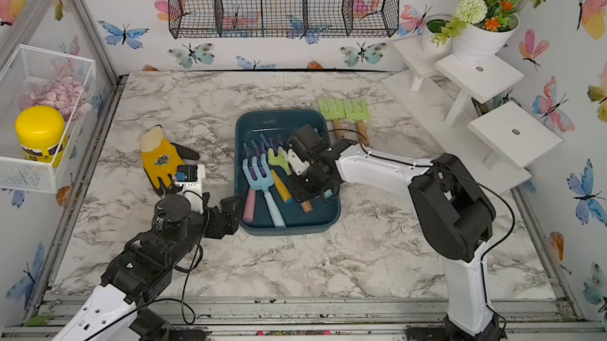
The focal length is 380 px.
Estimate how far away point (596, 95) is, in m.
0.786
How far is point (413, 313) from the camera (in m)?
0.824
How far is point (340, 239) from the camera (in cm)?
90.4
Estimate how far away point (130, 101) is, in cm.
118.6
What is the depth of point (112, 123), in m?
1.128
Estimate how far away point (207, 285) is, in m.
0.837
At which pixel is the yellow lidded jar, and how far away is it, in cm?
(40, 128), 64.5 cm
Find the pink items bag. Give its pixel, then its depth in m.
(68, 95), 0.705 m
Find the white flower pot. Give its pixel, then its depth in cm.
(477, 45), 89.4 cm
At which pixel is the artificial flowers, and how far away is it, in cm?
(497, 9), 84.3 cm
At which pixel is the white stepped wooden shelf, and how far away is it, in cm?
(493, 144), 88.2 cm
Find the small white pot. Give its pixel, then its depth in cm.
(431, 24), 104.3 cm
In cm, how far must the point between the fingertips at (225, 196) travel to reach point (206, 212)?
10.7
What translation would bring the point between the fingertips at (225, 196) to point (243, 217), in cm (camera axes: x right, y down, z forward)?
2.9, 7.3, 11.0
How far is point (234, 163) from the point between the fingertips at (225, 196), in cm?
16.1
